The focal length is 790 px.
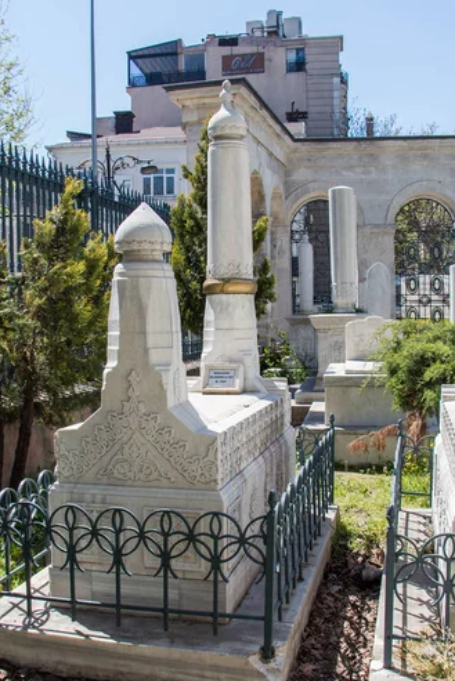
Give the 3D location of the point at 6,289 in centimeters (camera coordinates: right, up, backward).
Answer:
(-204, 47, -724)

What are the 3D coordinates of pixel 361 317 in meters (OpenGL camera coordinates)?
(2.47, 0.43, -14.43)

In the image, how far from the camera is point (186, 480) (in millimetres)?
4629

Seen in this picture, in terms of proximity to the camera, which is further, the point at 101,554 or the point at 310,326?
the point at 310,326

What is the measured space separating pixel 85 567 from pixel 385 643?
1.85 metres

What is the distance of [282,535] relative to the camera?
4648 millimetres

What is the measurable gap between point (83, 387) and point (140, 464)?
195 inches

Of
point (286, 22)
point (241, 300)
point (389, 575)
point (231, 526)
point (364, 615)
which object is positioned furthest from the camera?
point (286, 22)

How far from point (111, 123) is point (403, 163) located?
79.9 ft

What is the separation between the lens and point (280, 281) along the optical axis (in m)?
21.9

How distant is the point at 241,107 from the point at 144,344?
38.8 ft

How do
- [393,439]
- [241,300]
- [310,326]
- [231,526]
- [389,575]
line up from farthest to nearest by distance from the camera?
[310,326]
[393,439]
[241,300]
[231,526]
[389,575]

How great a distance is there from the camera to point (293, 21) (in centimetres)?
4080

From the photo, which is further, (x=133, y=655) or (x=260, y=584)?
(x=260, y=584)

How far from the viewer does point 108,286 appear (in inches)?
345

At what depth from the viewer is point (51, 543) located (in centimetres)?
464

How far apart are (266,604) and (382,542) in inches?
118

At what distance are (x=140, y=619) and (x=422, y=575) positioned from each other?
6.77 ft

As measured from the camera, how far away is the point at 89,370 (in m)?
7.43

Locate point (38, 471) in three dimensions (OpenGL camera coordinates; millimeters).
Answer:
(-2085, -1445, -8663)

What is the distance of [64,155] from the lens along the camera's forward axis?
35.6m

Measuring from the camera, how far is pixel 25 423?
24.7 ft

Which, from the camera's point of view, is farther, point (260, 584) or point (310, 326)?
point (310, 326)
